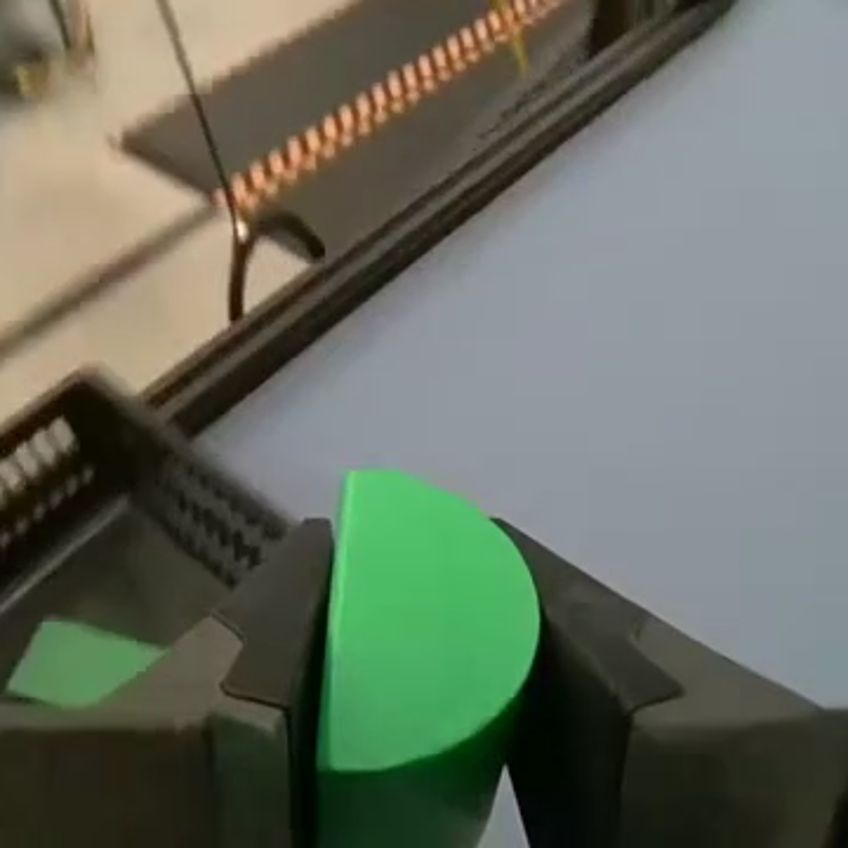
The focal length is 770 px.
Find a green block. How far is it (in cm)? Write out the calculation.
Location: (425, 634)
Opposite edges: (323, 656), (531, 677)
Span in the image = √((531 - 323)² + (677 - 656)²) = 209 px
True span ≈ 2.0 cm
Distance = focal length · true span / span in the image = 770 · 2.0 / 209 = 7.4 cm
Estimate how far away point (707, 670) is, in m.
0.065
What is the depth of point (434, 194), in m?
0.350
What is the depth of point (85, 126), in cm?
205.5
